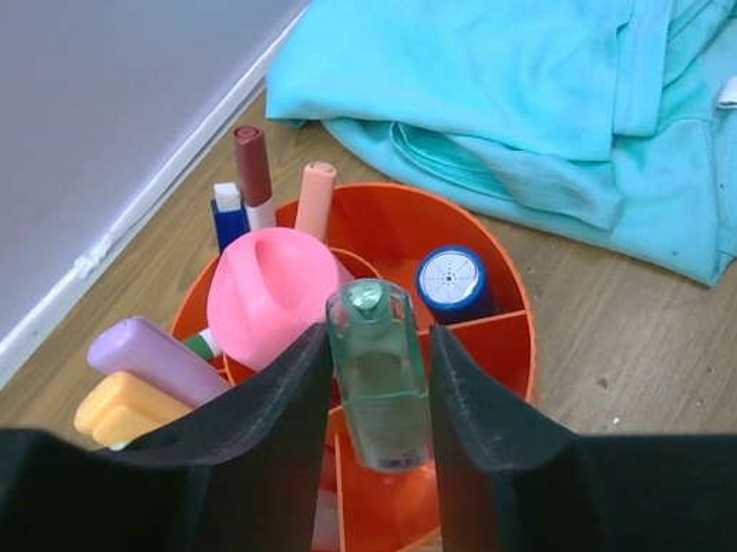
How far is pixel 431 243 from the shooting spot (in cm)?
26.3

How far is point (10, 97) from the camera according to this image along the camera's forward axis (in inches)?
13.37

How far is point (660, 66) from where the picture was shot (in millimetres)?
301

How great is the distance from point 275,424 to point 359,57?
0.333 m

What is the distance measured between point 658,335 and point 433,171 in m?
0.153

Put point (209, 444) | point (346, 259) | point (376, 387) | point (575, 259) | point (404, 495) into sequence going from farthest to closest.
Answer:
point (575, 259), point (404, 495), point (346, 259), point (376, 387), point (209, 444)

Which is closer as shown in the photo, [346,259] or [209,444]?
[209,444]

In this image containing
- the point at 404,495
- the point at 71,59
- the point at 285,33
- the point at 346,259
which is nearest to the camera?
the point at 346,259

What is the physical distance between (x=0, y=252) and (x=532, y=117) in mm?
352

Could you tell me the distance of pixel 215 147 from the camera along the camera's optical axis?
41.5 cm

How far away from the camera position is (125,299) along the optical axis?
1.251ft

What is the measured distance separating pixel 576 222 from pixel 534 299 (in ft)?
0.152

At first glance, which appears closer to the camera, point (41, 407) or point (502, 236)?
point (502, 236)

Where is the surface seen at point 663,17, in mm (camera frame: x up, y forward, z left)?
(151, 312, -173)

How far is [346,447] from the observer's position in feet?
0.653

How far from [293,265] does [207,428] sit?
0.272 ft

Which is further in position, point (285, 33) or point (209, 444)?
point (285, 33)

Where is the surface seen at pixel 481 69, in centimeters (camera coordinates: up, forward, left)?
(13.1, 34.6, -7.2)

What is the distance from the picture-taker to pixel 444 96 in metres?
0.340

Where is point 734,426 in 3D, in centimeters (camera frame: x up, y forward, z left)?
(-6.7, 23.8, -16.4)

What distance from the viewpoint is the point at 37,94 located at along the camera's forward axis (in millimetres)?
350

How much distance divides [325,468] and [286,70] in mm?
273

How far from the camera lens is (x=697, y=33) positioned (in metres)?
0.312
